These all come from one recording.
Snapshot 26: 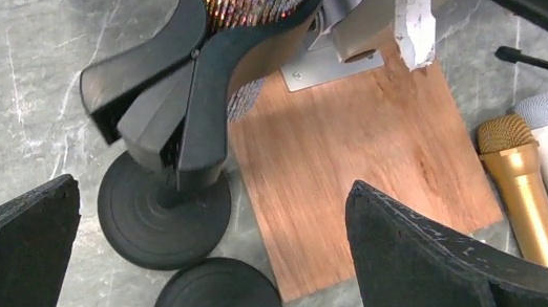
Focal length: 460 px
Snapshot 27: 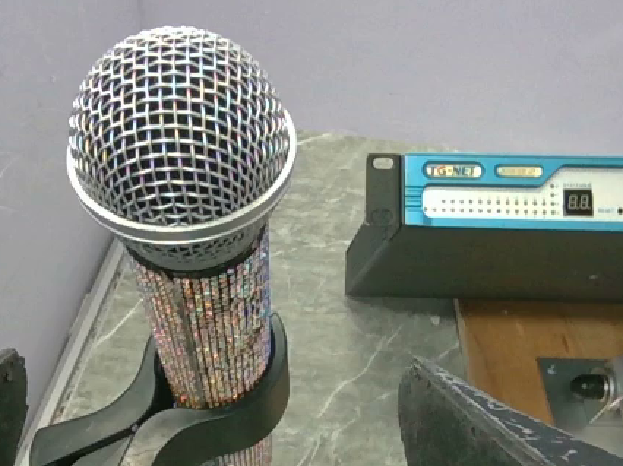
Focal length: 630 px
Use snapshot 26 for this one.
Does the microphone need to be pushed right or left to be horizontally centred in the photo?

left

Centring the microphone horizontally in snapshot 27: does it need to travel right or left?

right

